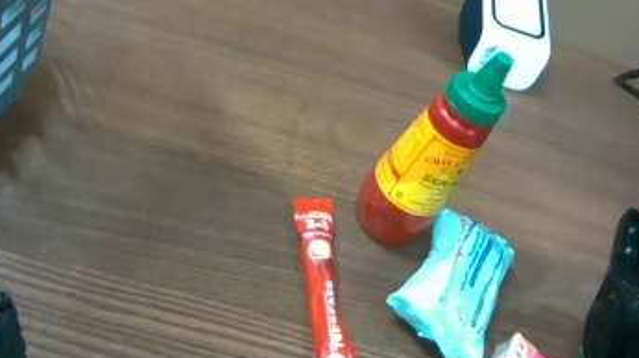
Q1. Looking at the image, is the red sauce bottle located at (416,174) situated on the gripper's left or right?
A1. right

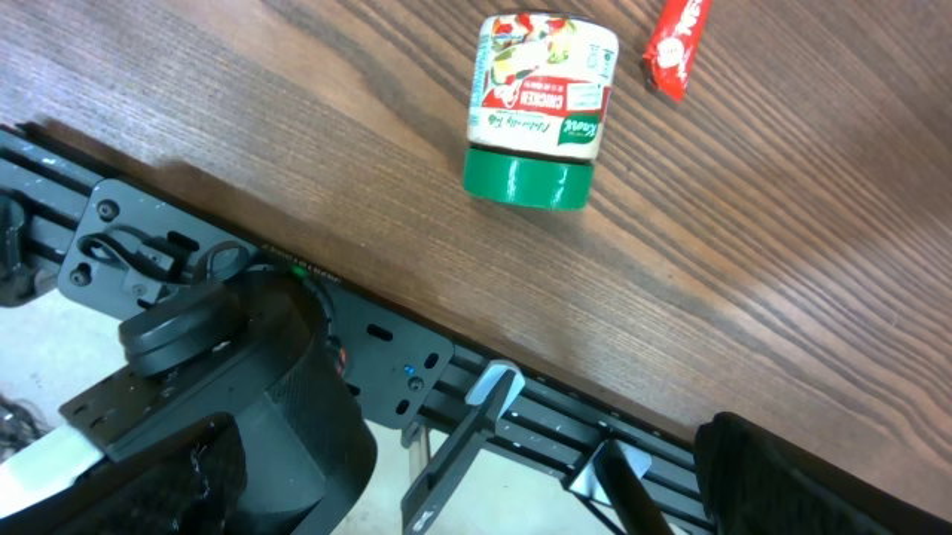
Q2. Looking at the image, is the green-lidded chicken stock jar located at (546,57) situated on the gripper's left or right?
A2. right

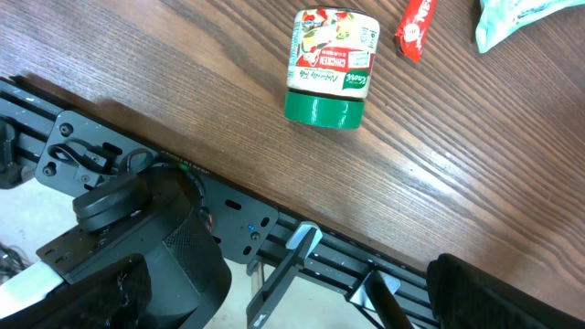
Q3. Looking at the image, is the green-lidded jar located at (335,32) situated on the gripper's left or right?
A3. right

